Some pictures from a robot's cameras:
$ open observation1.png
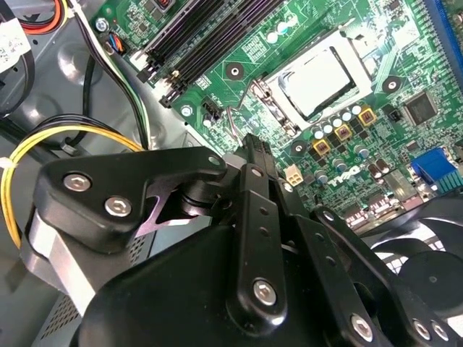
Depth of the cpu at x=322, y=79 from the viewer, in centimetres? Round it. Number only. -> 19
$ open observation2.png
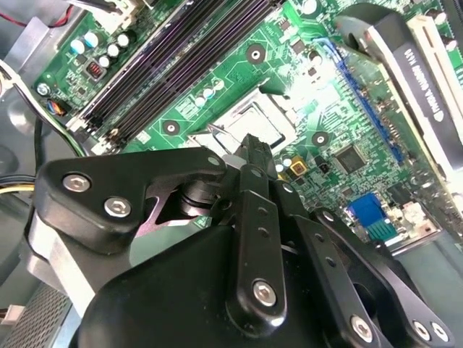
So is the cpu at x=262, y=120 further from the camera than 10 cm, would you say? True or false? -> True
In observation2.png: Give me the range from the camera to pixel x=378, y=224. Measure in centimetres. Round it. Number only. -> 21
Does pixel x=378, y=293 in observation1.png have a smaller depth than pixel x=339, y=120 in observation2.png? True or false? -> True
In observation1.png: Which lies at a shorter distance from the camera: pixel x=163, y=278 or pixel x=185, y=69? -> pixel x=163, y=278
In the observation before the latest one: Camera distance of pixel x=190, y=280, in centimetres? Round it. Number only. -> 7
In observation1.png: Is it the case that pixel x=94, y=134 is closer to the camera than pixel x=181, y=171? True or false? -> False
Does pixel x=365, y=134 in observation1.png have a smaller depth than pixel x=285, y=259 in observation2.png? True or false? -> False
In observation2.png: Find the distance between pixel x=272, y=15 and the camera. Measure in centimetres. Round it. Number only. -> 16
